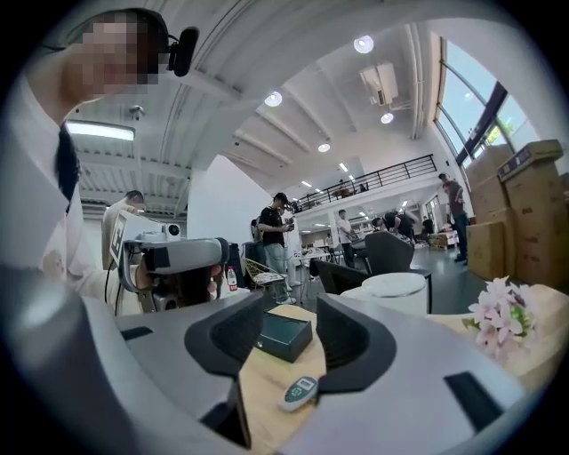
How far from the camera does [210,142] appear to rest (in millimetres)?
1698

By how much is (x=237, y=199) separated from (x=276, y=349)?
133.90 inches

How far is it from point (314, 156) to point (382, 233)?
7165 millimetres

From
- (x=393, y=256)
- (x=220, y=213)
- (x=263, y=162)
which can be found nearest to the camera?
(x=393, y=256)

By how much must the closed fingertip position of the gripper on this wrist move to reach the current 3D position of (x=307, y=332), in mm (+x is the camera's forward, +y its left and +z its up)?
(306, -82, -332)

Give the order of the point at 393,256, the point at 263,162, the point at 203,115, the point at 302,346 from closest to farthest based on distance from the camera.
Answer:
the point at 302,346 < the point at 393,256 < the point at 203,115 < the point at 263,162

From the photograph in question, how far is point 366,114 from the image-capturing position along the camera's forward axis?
4170 millimetres

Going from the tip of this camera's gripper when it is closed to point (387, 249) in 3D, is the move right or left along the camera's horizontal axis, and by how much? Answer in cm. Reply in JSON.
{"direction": "right", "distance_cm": 75.7}

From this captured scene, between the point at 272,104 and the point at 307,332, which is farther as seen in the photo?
the point at 272,104

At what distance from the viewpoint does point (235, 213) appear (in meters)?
3.115

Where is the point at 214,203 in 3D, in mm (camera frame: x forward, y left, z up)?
(2618, 1513, 508)

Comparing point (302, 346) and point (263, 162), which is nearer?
point (302, 346)

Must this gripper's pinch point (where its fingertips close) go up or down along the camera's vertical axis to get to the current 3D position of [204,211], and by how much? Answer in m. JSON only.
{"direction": "up", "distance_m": 0.358}

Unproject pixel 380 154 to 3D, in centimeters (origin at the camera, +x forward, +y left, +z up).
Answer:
(495.4, -426.2, 332.8)

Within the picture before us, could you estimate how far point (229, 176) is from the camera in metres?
3.290

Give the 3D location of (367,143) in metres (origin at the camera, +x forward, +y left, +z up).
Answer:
(5.194, -3.841, 3.965)

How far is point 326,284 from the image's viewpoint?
0.995m

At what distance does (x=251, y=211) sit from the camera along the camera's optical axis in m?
3.684

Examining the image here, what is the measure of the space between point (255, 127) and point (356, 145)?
15.617 ft

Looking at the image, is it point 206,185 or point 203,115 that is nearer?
point 203,115

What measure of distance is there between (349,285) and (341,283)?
57mm

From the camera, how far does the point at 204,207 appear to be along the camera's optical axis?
7.630ft

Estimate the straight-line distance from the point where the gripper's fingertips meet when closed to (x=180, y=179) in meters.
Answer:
3.727

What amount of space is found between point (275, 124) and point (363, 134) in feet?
13.712

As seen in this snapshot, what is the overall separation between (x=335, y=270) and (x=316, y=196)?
6.905m

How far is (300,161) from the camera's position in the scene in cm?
735.9

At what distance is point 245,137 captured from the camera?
5.091 metres
